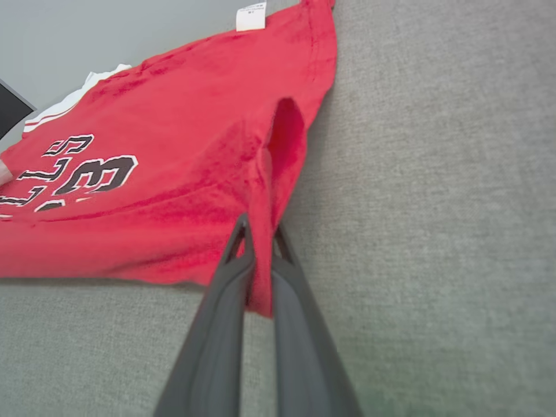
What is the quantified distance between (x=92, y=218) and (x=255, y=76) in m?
0.146

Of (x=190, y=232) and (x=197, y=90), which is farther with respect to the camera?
(x=197, y=90)

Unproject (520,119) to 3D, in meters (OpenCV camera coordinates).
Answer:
(0.100, -0.037, 0.120)

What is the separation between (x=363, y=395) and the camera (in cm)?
9.6

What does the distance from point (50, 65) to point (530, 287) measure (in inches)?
46.32

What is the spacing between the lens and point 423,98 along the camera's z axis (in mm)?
141

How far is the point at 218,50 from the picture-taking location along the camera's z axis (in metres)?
0.236

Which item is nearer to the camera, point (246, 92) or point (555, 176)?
point (555, 176)

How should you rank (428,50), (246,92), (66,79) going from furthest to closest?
1. (66,79)
2. (246,92)
3. (428,50)

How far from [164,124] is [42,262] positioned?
4.94 inches

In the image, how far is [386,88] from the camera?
153 mm

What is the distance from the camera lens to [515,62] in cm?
13.4

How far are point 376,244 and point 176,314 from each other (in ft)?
0.321

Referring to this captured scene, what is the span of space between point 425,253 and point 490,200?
0.032 m

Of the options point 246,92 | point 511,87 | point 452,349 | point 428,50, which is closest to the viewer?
point 452,349

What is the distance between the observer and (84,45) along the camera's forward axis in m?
0.747

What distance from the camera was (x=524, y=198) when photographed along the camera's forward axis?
10.6 cm

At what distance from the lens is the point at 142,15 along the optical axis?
664mm

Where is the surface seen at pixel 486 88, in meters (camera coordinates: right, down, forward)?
(0.095, -0.055, 0.132)

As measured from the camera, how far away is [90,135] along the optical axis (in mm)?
249

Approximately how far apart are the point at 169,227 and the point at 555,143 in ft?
0.569

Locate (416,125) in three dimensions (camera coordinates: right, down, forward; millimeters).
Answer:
(65, -39, 136)

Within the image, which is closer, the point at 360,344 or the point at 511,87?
the point at 360,344
